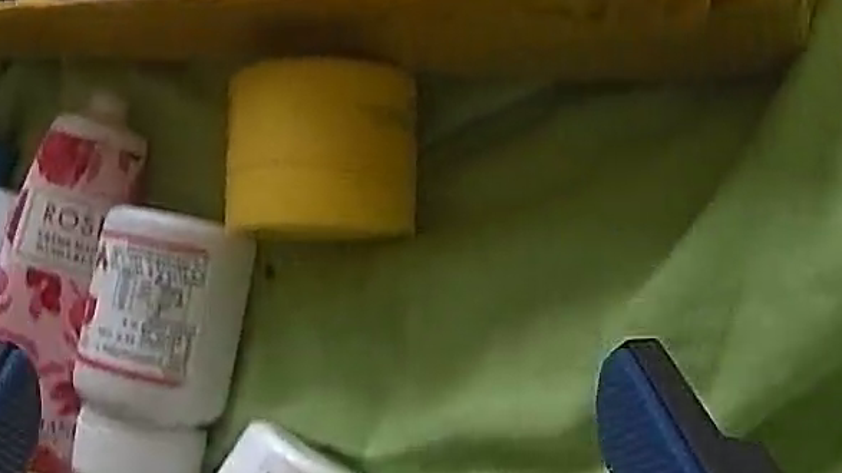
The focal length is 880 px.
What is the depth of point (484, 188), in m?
0.175
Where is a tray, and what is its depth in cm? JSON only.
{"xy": [306, 20], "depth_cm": 16.7}
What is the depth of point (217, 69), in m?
0.209
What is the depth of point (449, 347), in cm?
16.5
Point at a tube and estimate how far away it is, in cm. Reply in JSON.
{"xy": [65, 261], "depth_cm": 19.9}
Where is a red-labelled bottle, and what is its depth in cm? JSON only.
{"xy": [155, 346], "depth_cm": 17.5}
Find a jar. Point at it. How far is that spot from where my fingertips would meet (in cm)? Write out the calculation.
Where the fingertips would meet: pixel (318, 371), depth ~ 12.9 cm
Jar: pixel (319, 144), depth ~ 16.6 cm
Ahead = object depth - fingertip depth = 16.6 - 12.9 = 3.7 cm
Right of the fingertips ~ 0.0 cm
Down from the fingertips ~ -3.4 cm
Total distance = sqrt(ahead**2 + right**2 + down**2) = sqrt(3.7**2 + 0.0**2 + (-3.4)**2) = 5.0 cm
